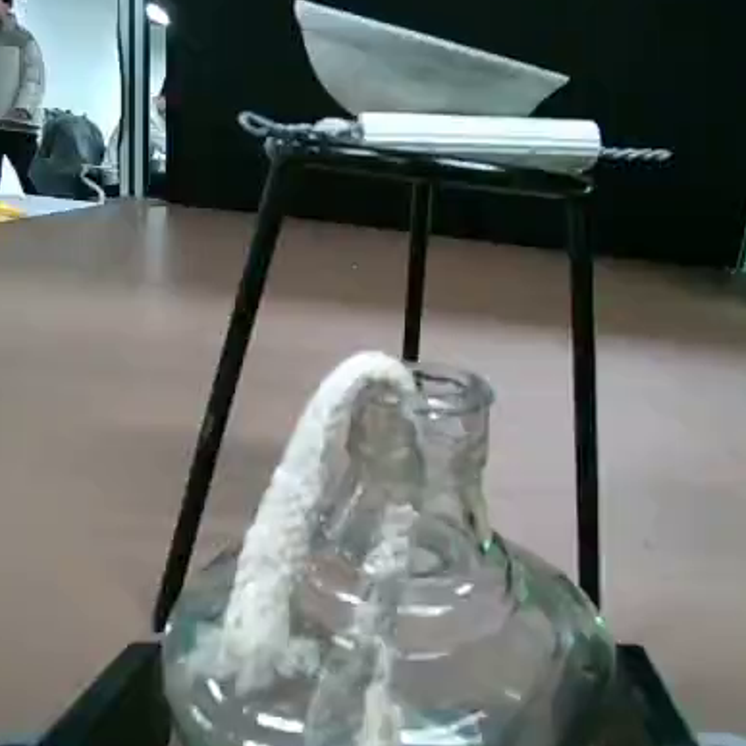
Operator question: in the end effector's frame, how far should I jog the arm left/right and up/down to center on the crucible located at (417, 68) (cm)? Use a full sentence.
The alignment correction needed for the crucible located at (417, 68) in the gripper's frame is 0.5 cm to the right and 12.4 cm up.
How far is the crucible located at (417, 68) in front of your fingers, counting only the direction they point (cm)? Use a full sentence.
In the pointing direction, the distance still to close between the jaws and the crucible located at (417, 68) is 2.2 cm.
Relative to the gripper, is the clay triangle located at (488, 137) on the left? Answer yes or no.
No
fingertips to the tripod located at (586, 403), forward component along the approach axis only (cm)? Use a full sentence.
The gripper's remaining advance to be level with the tripod located at (586, 403) is 4.0 cm.
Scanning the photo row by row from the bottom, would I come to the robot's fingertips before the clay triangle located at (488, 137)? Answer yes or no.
Yes.
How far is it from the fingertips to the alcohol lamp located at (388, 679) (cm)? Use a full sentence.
The separation between the fingertips and the alcohol lamp located at (388, 679) measures 4.3 cm.
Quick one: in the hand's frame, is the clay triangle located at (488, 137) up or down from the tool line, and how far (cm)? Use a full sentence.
The up/down offset of the clay triangle located at (488, 137) from the tool axis, in gripper coordinates, is 10.7 cm up.
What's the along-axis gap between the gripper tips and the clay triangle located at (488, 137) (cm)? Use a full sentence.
The fingertips would come level with the clay triangle located at (488, 137) after a forward move of 1.6 cm.
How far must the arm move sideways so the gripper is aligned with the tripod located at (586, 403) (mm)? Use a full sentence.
The arm's lateral step to align the jaws with the tripod located at (586, 403) is 47 mm to the right.
